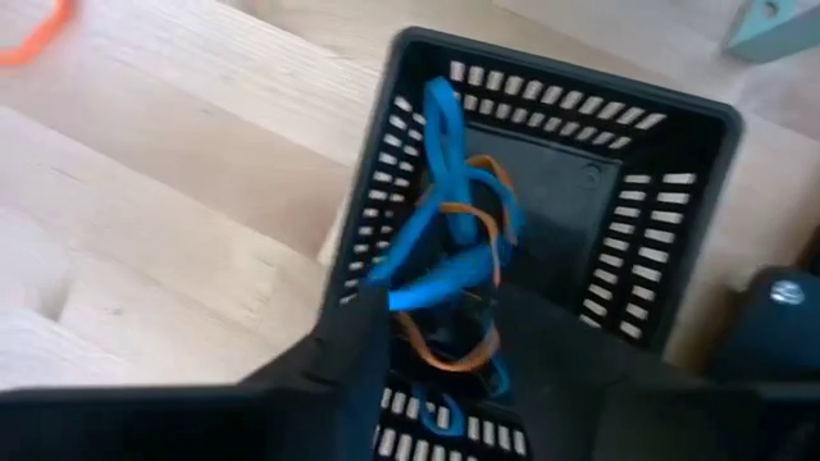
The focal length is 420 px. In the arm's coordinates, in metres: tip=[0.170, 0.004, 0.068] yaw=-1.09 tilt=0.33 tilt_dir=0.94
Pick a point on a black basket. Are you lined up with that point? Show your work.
Black basket: pixel (613, 146)
Going straight down, the gripper lands at: (456, 266)
Offset right in the image: about 0.063 m
Offset up in the image: about 0.049 m
Image right, in the arm's axes = (cos(yaw), sin(yaw)) = (cos(-1.09), sin(-1.09)) = (0.462, -0.887)
Image up, in the arm's axes = (-sin(yaw), cos(yaw)) = (0.887, 0.462)
Move = offset right * image right + offset up * image up = 0.063 * (0.462, -0.887) + 0.049 * (0.887, 0.462) = (0.073, -0.033) m
Target = tip + move = (0.170, 0.004) + (0.073, -0.033) = (0.243, -0.029) m
Distance to move = sqrt(0.073^2 + (-0.033)^2) = 0.080 m
Lined up (within 0.02 m)? 0.080 >= 0.02, so no
